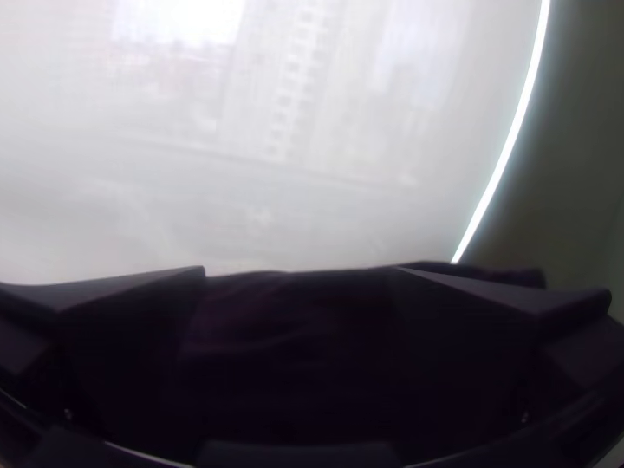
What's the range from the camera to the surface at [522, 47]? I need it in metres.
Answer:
Around 0.353 metres
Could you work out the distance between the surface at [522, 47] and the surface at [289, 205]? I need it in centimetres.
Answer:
Around 51.0 centimetres
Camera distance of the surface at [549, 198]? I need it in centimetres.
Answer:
Around 39.5 centimetres
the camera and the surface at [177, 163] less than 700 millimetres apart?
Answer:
Yep
